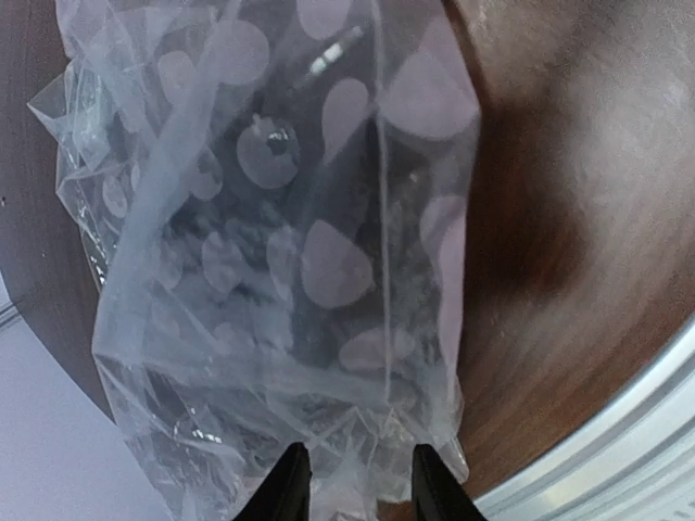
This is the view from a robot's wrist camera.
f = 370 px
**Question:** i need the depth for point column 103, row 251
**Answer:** About 196 millimetres

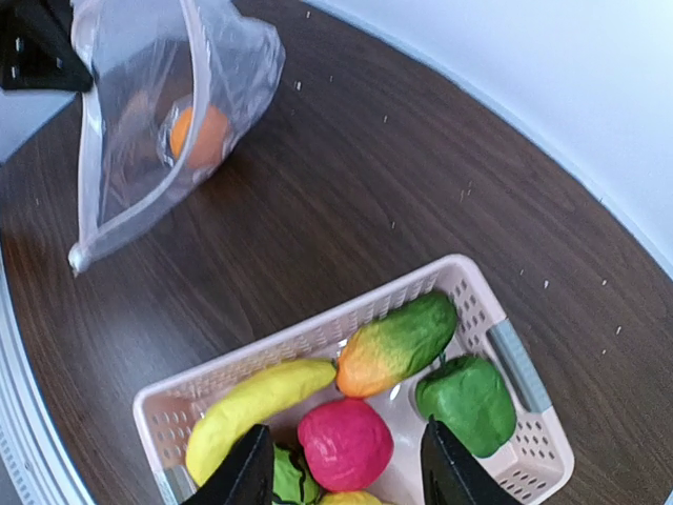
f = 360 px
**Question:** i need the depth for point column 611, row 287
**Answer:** About 338 millimetres

